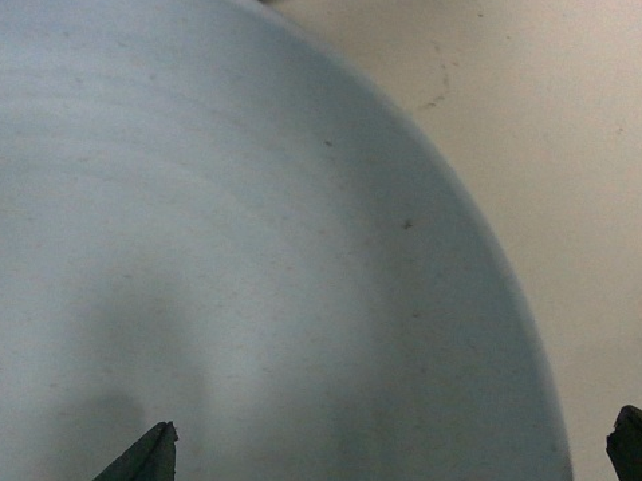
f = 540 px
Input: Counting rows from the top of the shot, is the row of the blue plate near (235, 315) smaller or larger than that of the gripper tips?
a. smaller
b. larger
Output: a
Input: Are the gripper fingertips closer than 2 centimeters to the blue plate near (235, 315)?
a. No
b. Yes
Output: a
